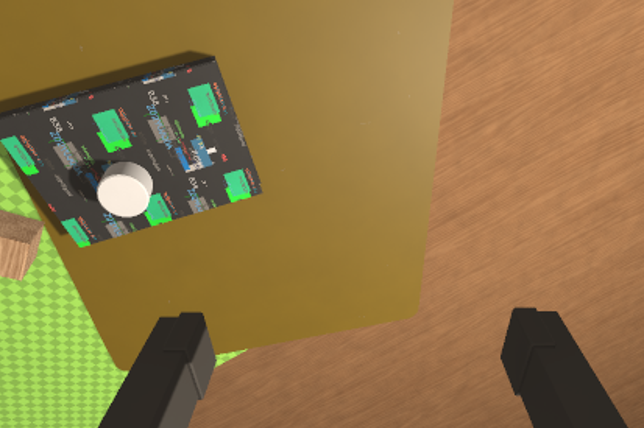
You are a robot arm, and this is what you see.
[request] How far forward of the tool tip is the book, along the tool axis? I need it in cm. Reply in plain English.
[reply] It's 24.3 centimeters.
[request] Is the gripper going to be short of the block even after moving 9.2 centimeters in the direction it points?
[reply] yes
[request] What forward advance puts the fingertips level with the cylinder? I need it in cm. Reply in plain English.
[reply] 21.1 centimeters or so.
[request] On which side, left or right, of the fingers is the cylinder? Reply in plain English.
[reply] Left for the cylinder.
